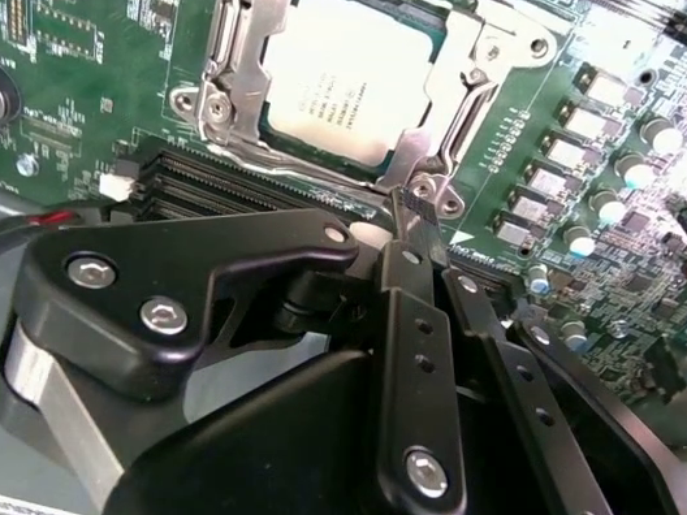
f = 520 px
How much distance separates the camera from pixel x=271, y=33, in cm? About 14.4cm
How much distance separates the camera from pixel x=517, y=372, in cm? About 9.3cm
How much distance separates the camera from pixel x=80, y=34, in cm? About 16.0cm
How much distance separates the camera from pixel x=268, y=282, in cm? About 10.9cm
How much distance separates the camera from pixel x=439, y=389, in cm? About 8.0cm
